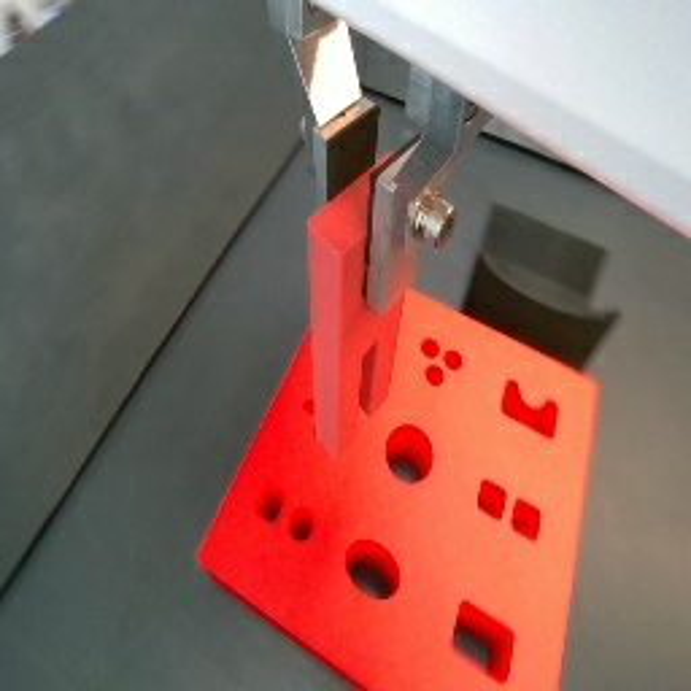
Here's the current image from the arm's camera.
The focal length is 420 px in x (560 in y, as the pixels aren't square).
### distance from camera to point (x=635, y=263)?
45.8 cm

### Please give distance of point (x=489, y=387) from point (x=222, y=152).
33.0 cm

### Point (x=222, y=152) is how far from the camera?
45.7 cm

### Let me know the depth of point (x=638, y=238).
47.4 cm

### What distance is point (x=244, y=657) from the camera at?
29.9 cm

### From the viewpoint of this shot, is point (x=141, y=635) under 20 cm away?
No

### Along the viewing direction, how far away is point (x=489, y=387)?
33.5 cm

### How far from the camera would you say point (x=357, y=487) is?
30.0 cm

